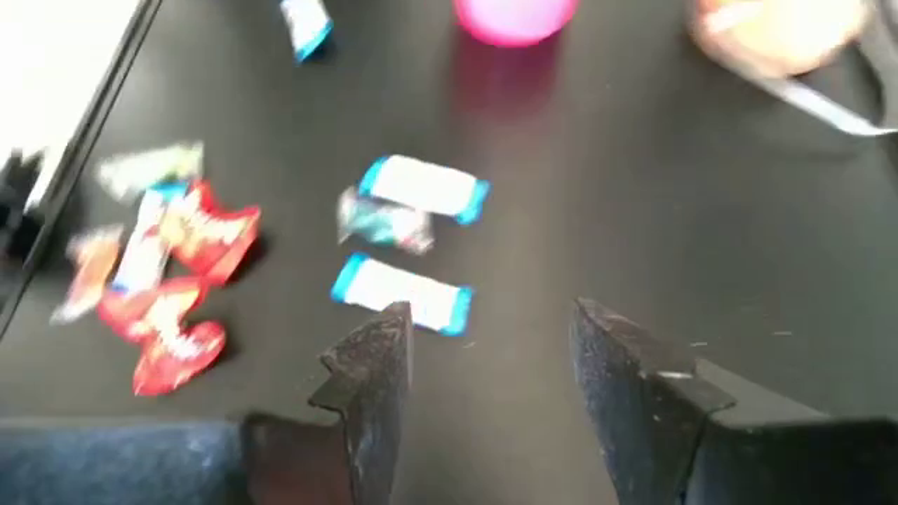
Input: If the photo were rotated 360 degrees, which side would the red candy packet at x=211, y=236 end up on, right or left? Answer in JSON.
Output: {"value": "left"}
Input: On a centred gripper, which side is a bumper pad against the red candy packet at x=211, y=236 least needed, right or left? Answer in JSON.
Output: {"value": "right"}
